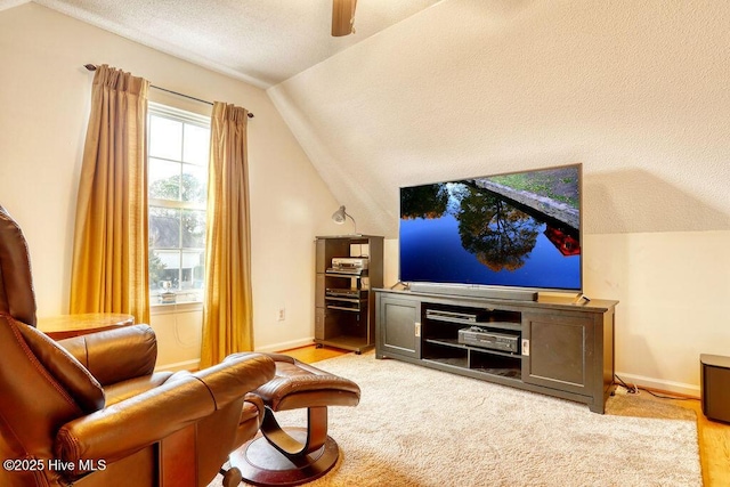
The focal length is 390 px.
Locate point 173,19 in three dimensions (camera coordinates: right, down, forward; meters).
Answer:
(-1.29, -1.51, 2.65)

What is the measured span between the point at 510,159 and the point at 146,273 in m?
2.91

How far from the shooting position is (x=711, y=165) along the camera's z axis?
2406 mm

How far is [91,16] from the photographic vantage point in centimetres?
265

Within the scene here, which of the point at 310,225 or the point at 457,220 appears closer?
the point at 457,220

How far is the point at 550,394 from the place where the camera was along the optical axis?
102 inches

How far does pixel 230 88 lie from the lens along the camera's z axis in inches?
139

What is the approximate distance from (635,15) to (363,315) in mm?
3204

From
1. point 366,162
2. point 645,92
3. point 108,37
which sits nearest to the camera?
point 645,92

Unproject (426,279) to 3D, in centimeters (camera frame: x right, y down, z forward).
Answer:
(54, 32, 343)

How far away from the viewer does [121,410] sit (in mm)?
971

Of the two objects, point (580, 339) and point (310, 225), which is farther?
point (310, 225)

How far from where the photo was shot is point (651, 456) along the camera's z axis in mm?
1866

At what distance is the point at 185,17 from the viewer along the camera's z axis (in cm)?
261

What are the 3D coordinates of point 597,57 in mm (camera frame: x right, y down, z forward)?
(1371, -1098, 2307)

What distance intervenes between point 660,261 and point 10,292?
351 centimetres

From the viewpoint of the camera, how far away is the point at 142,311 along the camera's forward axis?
9.22 ft

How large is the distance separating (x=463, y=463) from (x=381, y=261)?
2.44 metres

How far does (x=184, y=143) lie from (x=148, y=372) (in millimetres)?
2132

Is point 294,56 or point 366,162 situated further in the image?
point 366,162

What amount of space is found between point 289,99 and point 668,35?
2.90 meters

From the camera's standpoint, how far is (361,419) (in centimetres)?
226

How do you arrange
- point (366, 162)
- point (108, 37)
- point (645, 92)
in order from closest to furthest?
1. point (645, 92)
2. point (108, 37)
3. point (366, 162)
